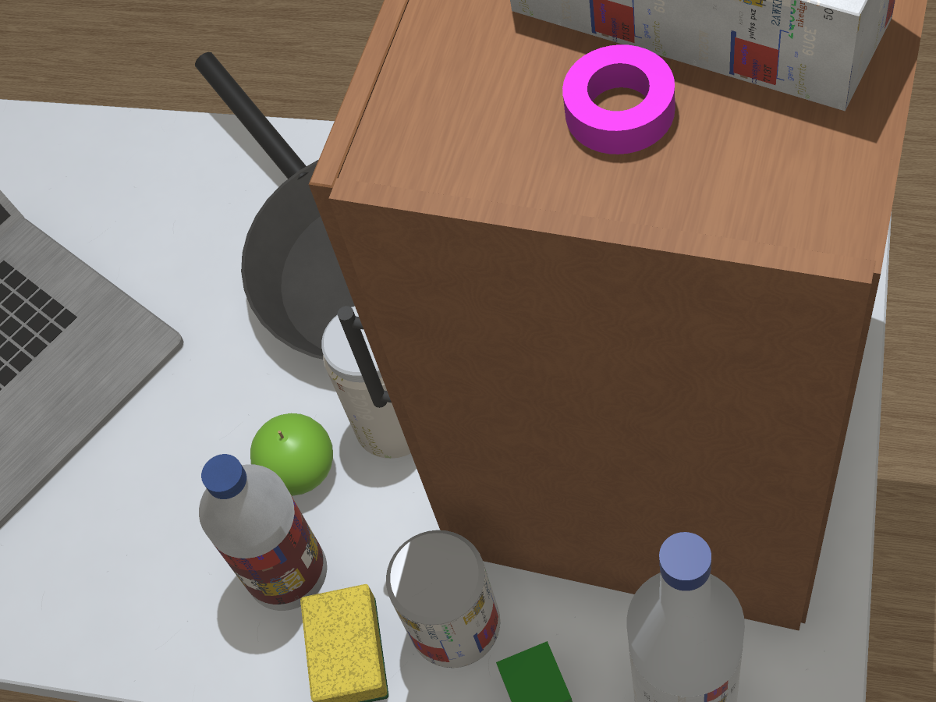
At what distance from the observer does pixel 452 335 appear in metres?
0.83

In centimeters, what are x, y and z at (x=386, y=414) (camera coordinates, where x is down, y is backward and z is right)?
(5.2, -113.8, -6.6)

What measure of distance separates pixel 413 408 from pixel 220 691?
0.35 m

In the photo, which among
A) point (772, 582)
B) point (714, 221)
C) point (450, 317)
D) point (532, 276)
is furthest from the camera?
point (772, 582)

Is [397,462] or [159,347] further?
[159,347]

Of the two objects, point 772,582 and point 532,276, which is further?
point 772,582

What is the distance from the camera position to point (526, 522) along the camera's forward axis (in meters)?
1.05

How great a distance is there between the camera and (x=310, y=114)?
241.9cm

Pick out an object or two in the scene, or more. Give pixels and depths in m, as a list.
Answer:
- sponge (344, 646): 1.097 m
- can (444, 598): 1.023 m

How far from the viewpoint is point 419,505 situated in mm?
1185

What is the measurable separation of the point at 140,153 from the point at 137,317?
0.21m

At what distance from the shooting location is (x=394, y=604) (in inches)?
40.54

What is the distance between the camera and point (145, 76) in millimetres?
2516

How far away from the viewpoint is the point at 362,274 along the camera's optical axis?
0.79 metres

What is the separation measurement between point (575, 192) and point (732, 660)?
13.83 inches

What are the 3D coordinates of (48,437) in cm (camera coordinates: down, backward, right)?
(7.7, -125.5, -37.5)

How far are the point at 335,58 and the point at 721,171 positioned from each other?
185.2 centimetres

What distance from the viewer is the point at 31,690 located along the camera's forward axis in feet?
3.82
